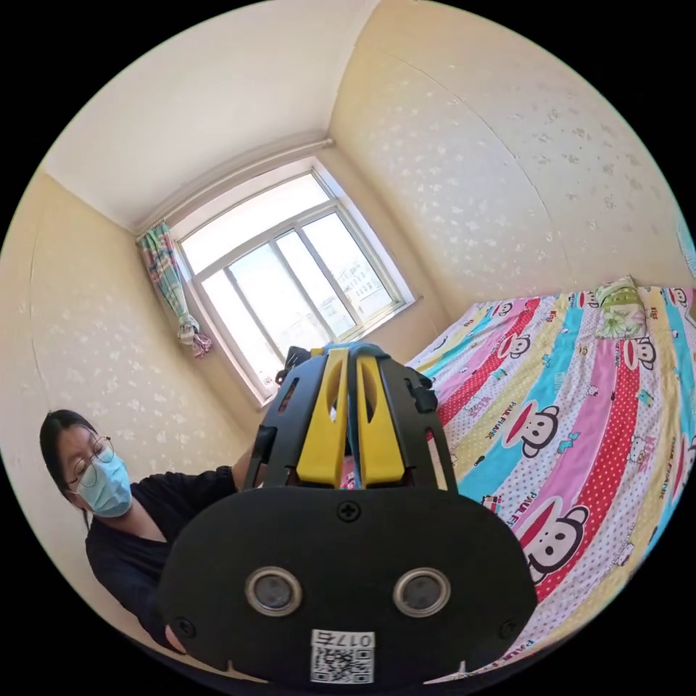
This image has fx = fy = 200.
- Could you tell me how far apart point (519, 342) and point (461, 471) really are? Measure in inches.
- 27.2in or so.
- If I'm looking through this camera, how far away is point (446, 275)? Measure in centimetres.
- Close to 159.5cm.
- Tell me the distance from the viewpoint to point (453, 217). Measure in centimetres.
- I'd estimate 115.7cm.
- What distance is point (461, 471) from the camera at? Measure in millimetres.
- That's 484mm.
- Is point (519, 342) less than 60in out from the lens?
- Yes
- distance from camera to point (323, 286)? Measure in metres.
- I'd estimate 1.794m.
